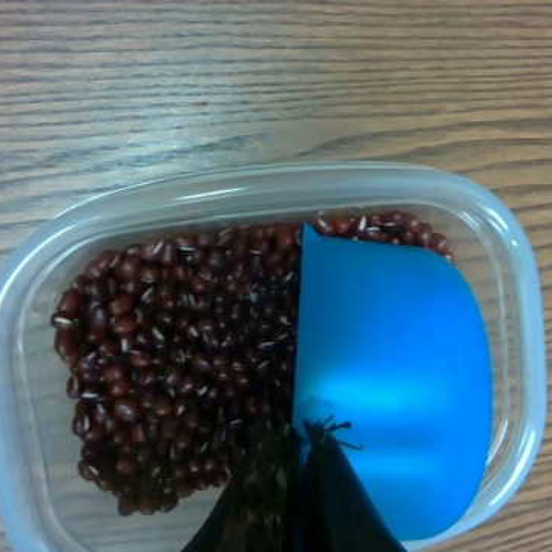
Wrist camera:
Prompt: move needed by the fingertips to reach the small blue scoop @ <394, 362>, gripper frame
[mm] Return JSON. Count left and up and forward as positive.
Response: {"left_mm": -19, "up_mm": 8, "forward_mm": 19}

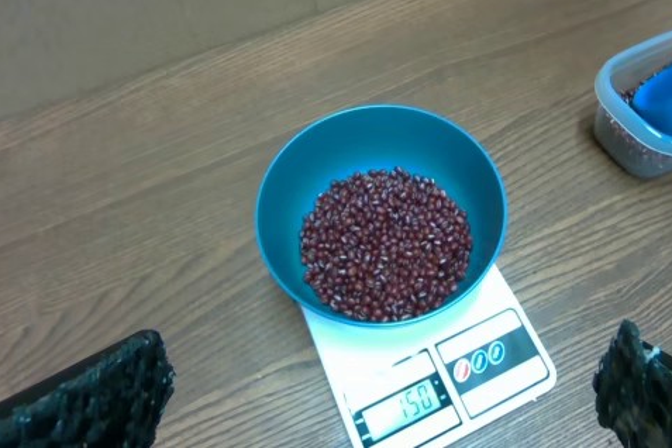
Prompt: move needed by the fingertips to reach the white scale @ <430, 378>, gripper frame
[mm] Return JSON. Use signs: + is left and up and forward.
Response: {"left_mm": -27, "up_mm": -189, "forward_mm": 166}

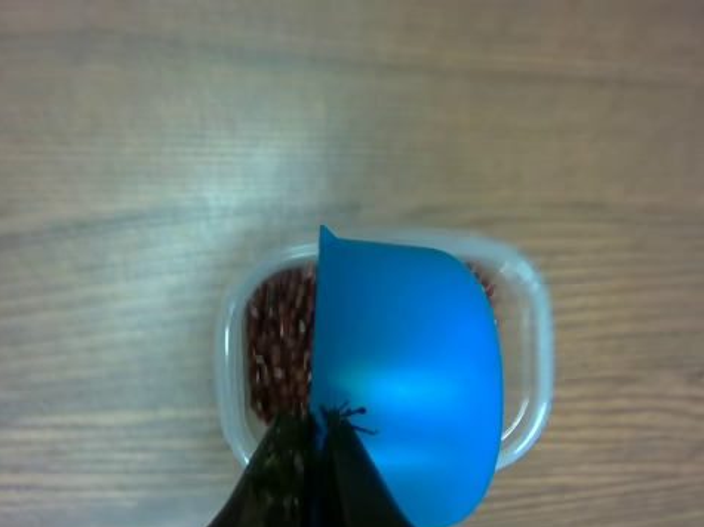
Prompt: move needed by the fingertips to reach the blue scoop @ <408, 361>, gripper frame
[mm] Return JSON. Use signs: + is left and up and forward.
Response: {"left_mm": -19, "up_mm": 5, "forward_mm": 19}

